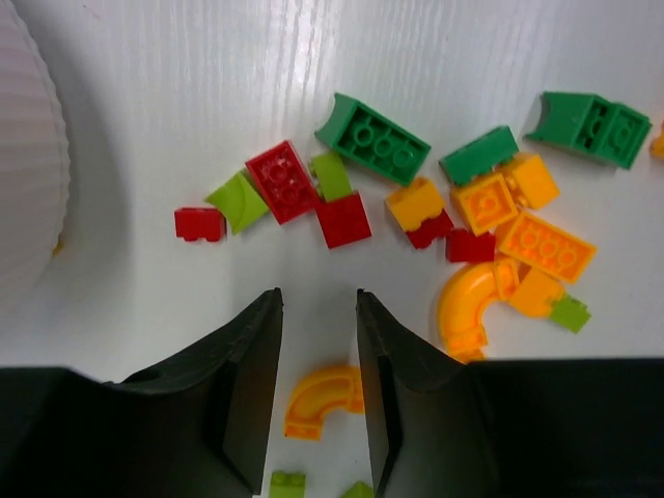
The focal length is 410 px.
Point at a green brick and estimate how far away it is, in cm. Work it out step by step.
Pixel: (374, 138)
Endpoints: (330, 116), (419, 170)
Apparent size = sqrt((419 - 330)**2 + (170 - 116)**2) = 104 px
Real size ~ 3.4 cm
Distance from the camera = focal length * real size / apparent size = 410 * 3.4 / 104 = 13.4 cm
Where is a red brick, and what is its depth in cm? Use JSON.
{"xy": [280, 178], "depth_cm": 13.7}
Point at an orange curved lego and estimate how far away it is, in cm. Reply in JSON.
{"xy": [323, 399], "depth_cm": 16.5}
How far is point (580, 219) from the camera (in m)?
0.15
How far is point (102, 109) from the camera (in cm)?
13.6
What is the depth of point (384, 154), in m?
0.13
